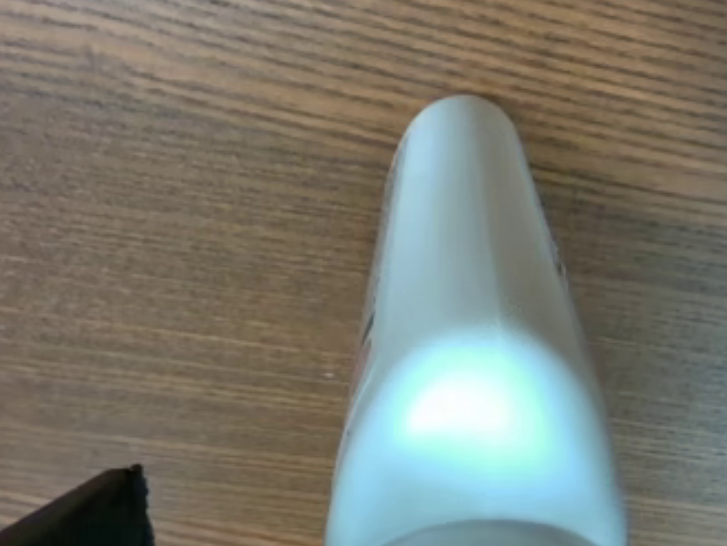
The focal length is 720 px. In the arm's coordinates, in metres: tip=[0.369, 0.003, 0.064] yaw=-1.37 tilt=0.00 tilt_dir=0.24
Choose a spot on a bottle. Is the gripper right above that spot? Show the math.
Bottle: pixel (476, 522)
Where the gripper would land: (463, 254)
Offset right in the image ≈ 0.001 m
Offset up in the image ≈ 0.022 m (measured parallel to the ground, though from here the point appears below the landing spot)
Image right, in the arm's axes = (cos(yaw), sin(yaw)) = (cos(-1.37), sin(-1.37)) = (0.199, -0.980)
Image up, in the arm's axes = (-sin(yaw), cos(yaw)) = (0.980, 0.199)
Move = offset right × image right + offset up × image up = 0.001 × (0.199, -0.980) + 0.022 × (0.980, 0.199) = (0.022, 0.003) m
Target = tip + move = (0.369, 0.003) + (0.022, 0.003) = (0.391, 0.006) m
Length of the move = √(0.022² + 0.003²) = 0.022 m
Lined up (within 0.02 m)? 0.022 ≥ 0.02, so no
